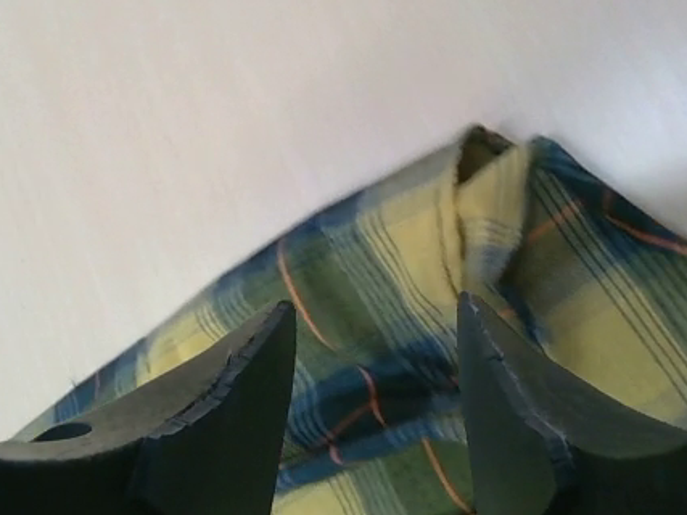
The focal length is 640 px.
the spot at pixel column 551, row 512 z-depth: 6 centimetres
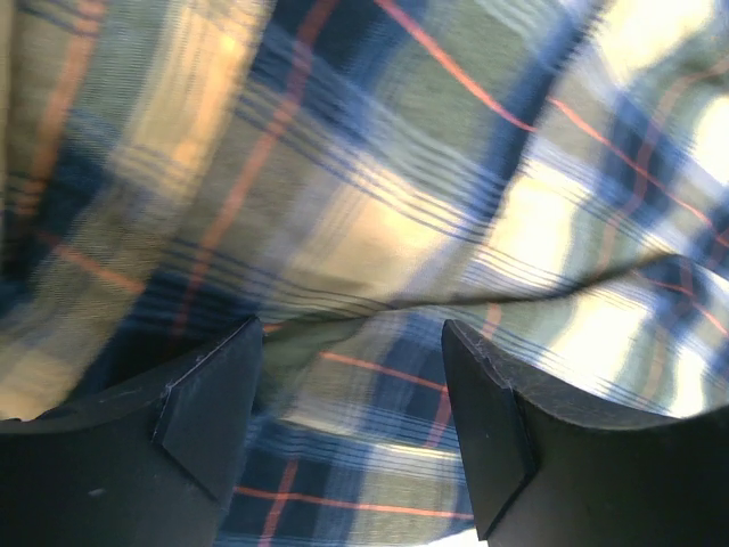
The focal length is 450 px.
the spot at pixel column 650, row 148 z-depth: 23 centimetres
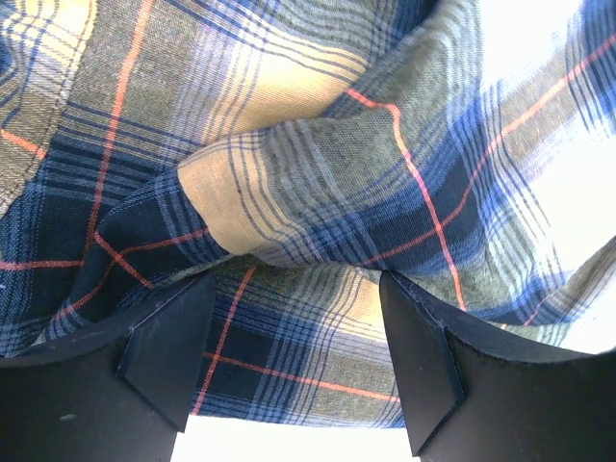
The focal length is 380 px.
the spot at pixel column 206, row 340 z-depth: 14 centimetres
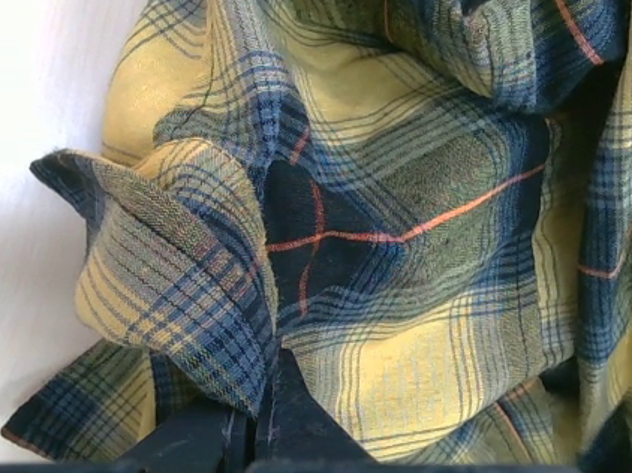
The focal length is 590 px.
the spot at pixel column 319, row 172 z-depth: 17 centimetres
